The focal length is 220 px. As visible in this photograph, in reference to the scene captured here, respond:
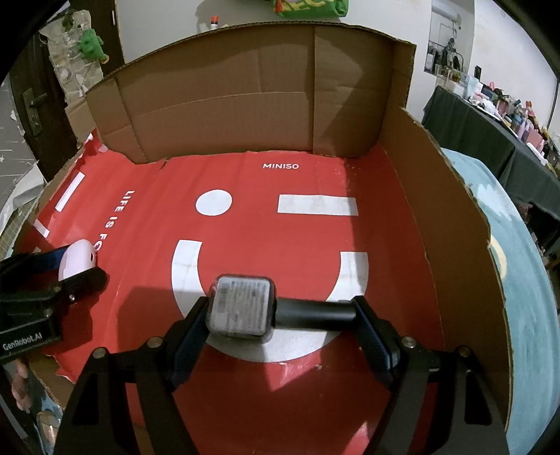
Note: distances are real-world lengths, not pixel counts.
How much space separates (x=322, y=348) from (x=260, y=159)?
182mm

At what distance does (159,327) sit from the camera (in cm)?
11.4

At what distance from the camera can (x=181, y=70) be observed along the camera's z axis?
138 millimetres

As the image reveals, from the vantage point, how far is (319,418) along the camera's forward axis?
0.275 feet

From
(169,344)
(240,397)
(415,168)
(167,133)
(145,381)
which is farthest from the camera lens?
(167,133)

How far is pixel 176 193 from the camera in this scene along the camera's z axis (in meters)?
0.186

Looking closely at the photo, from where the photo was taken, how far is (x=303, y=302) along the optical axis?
0.348 ft

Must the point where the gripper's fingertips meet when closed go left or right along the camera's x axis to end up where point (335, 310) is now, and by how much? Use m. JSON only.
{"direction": "right", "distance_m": 0.027}

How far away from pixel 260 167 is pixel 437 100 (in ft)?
4.008

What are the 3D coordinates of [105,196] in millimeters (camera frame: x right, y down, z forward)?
(-210, -56, 190)

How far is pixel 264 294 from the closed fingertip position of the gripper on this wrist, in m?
0.029

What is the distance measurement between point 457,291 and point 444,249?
0.079 ft

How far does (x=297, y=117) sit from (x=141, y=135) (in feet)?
0.610

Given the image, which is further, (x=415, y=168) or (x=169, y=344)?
(x=415, y=168)

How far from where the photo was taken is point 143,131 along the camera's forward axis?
0.192 metres

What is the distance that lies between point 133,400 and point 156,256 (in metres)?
0.108

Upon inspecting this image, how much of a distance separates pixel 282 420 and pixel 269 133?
0.761 ft

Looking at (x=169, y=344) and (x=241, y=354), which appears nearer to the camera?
(x=169, y=344)

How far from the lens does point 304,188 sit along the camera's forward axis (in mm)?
183

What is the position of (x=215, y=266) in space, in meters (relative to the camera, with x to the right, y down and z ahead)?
(-0.044, 0.016, 0.141)

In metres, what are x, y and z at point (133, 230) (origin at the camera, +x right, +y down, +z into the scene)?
(-0.134, -0.012, 0.163)

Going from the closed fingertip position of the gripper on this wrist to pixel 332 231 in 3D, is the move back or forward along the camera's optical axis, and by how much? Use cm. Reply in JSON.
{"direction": "forward", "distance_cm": 2.7}

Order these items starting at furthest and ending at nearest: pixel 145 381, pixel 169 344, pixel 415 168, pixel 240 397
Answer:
pixel 415 168
pixel 240 397
pixel 169 344
pixel 145 381

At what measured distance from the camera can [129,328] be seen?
112 millimetres

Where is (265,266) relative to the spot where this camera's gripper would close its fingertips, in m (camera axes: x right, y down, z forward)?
(-0.011, -0.021, 0.012)

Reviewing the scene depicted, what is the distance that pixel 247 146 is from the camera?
211 mm

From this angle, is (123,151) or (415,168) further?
(123,151)
